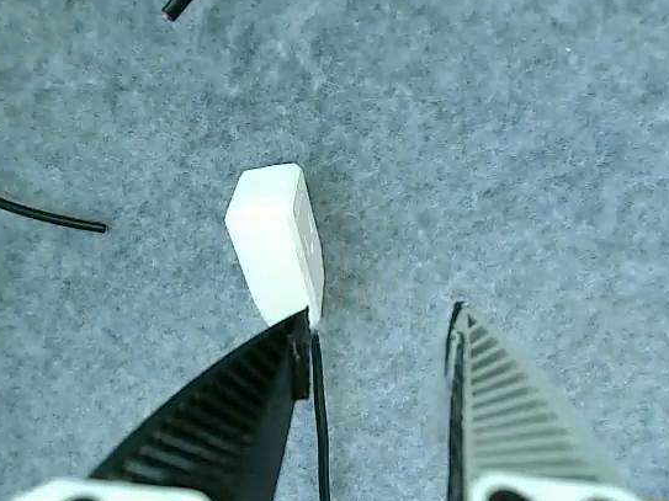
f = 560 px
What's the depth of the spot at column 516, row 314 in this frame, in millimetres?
209 millimetres
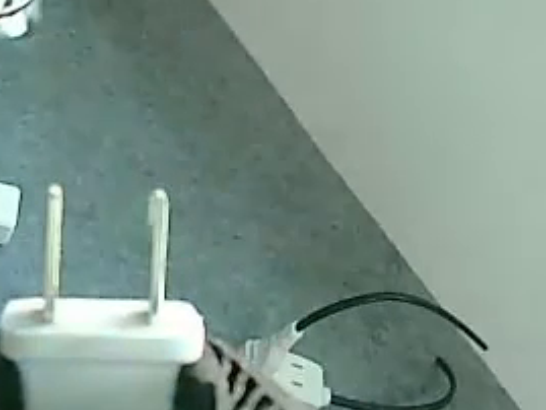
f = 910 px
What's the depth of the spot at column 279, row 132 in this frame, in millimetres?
658 millimetres
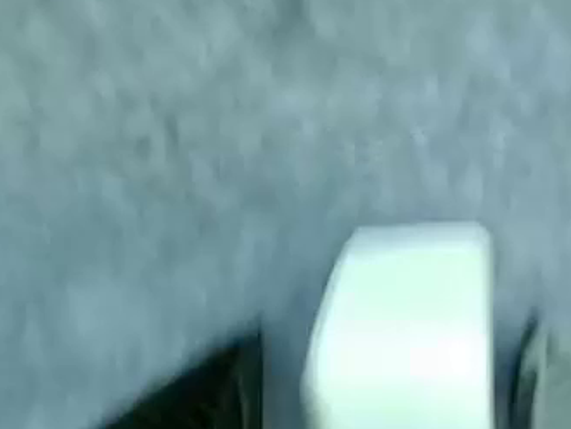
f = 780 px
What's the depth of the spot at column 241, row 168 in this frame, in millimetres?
106 millimetres
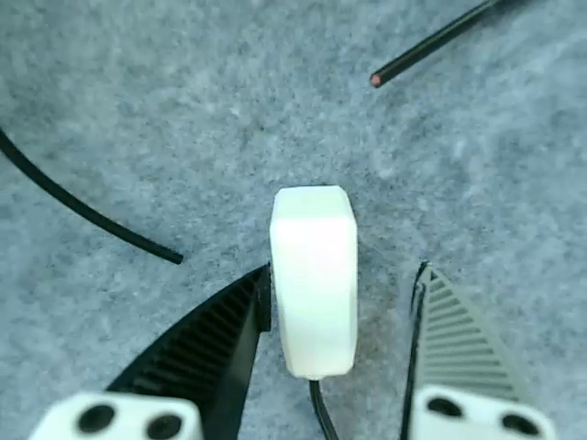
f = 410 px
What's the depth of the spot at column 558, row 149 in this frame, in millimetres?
116 millimetres
